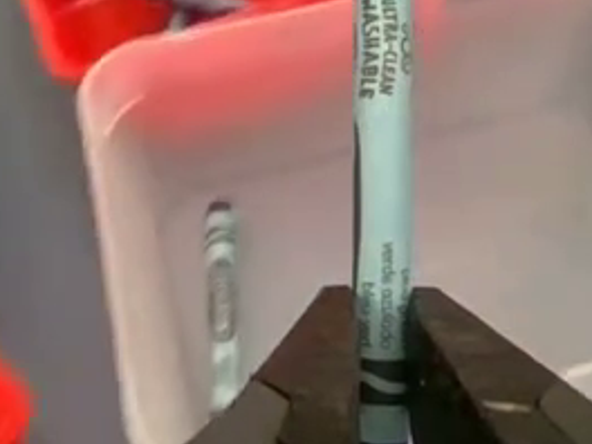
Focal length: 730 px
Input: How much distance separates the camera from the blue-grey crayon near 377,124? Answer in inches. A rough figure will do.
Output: 4 in
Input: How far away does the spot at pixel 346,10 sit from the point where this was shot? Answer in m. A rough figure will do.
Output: 0.22 m
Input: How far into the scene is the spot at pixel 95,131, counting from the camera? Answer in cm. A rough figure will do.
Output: 19 cm
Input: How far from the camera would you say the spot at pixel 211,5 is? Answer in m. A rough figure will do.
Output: 0.30 m
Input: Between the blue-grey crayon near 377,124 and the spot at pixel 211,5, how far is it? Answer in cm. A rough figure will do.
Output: 21 cm
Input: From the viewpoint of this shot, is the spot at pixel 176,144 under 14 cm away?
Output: No
